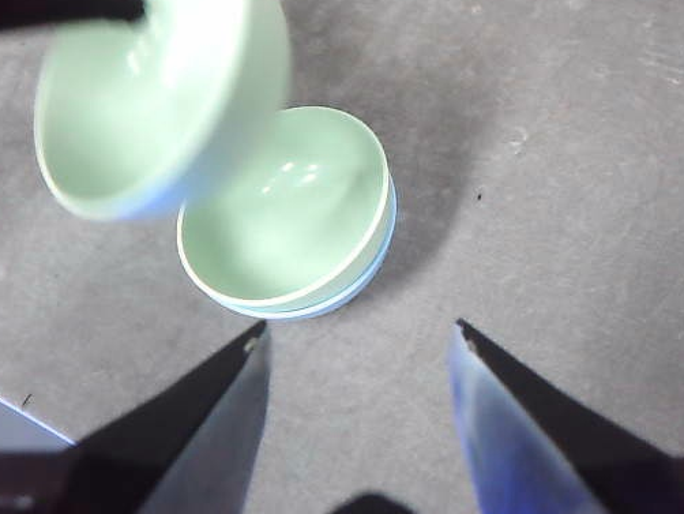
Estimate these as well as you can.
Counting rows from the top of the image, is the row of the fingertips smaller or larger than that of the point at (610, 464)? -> smaller
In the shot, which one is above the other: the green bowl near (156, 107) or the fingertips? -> the green bowl near (156, 107)
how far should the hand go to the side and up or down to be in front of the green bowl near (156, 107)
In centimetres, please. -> left: 10.5; up: 1.1
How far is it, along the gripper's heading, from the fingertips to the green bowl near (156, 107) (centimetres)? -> 20.0
